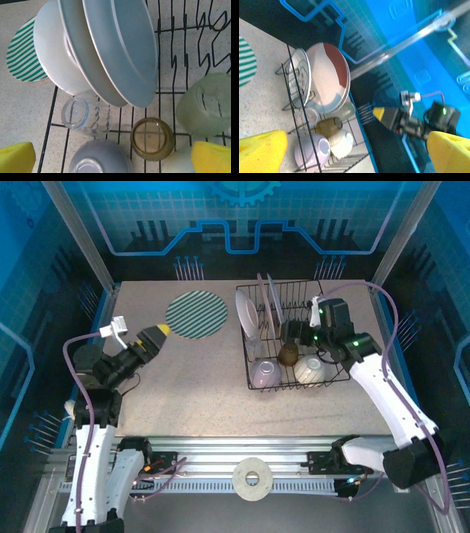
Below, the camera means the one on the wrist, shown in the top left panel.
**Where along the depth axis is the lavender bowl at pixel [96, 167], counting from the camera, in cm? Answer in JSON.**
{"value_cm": 24.3}

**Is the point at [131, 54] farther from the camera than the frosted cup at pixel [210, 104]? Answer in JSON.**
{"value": true}

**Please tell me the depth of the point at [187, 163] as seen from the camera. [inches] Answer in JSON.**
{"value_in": 8.8}

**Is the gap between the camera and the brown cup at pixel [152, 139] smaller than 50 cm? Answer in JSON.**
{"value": true}

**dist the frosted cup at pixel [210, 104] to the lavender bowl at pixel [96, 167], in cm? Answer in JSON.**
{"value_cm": 17.8}

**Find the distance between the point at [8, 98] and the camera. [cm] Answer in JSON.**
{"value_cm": 46.1}

